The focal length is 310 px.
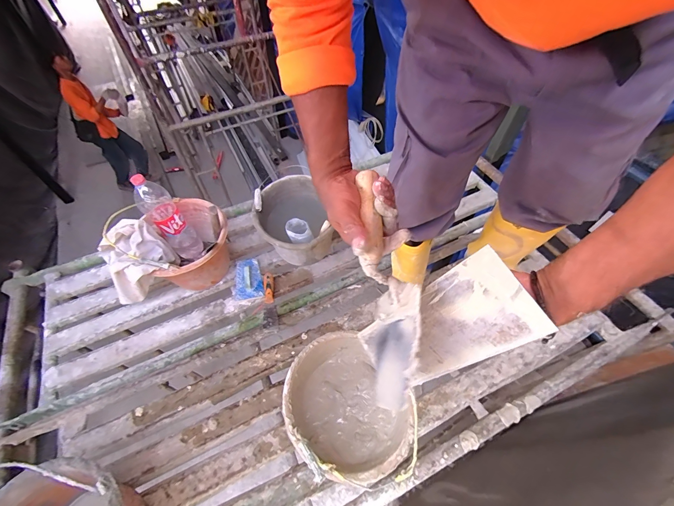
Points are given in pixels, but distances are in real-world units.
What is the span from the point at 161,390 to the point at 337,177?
2.666 ft

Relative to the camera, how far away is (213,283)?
3.293ft

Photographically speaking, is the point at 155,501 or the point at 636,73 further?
the point at 155,501

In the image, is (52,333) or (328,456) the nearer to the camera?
(328,456)

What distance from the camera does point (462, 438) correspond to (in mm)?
755

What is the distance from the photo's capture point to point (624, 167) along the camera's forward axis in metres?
0.531

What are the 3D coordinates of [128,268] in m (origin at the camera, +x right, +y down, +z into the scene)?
(-0.547, 0.042, 0.800)

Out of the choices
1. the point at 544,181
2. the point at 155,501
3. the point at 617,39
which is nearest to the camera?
the point at 617,39

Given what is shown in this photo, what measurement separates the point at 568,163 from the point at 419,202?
0.871 feet

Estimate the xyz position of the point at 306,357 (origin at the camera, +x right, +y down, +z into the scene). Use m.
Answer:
(-0.068, 0.236, 0.691)

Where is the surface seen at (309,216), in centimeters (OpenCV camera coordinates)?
(-10.0, -13.2, 109.4)

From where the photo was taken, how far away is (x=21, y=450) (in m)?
0.846

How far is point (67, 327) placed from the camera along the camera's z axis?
0.960 metres

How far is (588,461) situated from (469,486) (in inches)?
29.10

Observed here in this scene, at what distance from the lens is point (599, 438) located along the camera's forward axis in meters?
1.159

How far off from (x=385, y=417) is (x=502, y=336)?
1.550ft

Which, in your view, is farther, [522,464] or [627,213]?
[522,464]

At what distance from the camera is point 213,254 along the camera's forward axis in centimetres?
86.1

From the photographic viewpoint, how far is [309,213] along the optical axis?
109.3 centimetres

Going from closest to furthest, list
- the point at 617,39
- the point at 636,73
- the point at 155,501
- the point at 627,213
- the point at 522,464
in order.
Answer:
the point at 627,213, the point at 617,39, the point at 636,73, the point at 155,501, the point at 522,464

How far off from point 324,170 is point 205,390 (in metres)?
0.736

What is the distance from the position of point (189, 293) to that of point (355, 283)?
54.7cm

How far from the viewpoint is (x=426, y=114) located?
0.490 m
